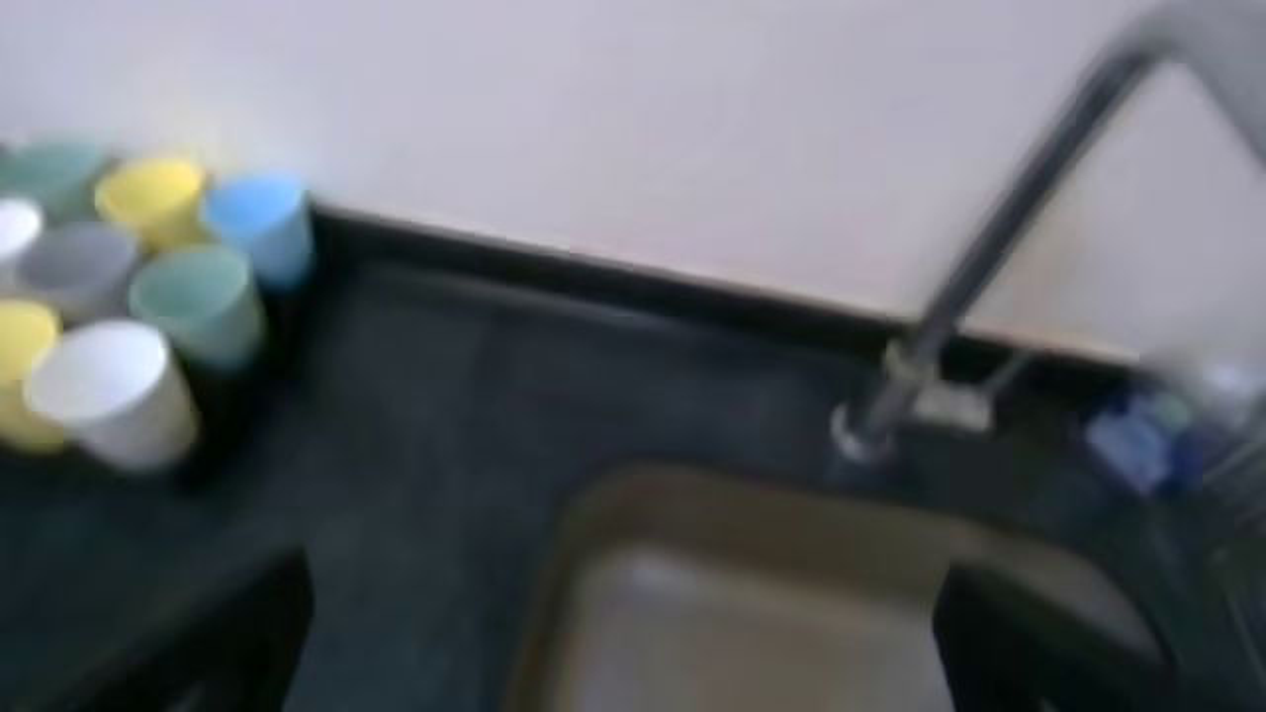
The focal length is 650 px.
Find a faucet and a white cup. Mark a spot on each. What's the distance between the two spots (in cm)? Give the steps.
Faucet: at (1215, 36), depth ≈ 26.8 cm
White cup: at (107, 386), depth ≈ 40.2 cm
Gap in the image plane ≈ 58.9 cm
Depth gap = 40.2 - 26.8 = 13.4 cm
Distance = √(gap in the image plane² + depth gap²) = √(58.9² + 13.4²) = 60.4 cm
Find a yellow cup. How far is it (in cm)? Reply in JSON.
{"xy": [151, 188], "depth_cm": 51.9}
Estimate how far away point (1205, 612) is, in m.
0.45
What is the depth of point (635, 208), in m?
0.51
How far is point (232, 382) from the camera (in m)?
0.45
